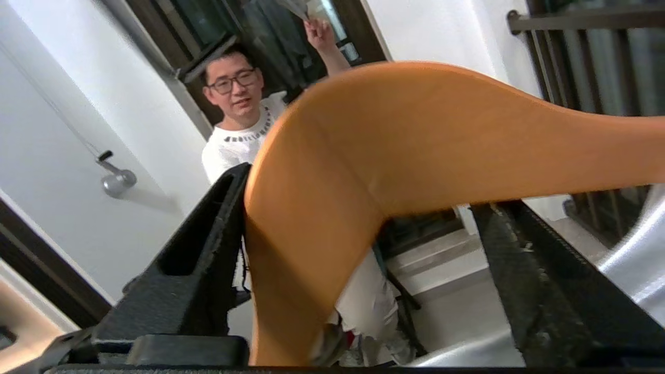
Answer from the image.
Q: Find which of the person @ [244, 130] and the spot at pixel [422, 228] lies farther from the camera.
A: the spot at pixel [422, 228]
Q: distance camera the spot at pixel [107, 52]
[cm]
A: 129.7cm
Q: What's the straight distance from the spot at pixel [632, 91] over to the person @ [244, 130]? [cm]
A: 108.6cm
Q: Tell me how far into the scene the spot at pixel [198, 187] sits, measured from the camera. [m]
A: 1.497m
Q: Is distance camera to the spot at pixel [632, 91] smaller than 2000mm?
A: yes
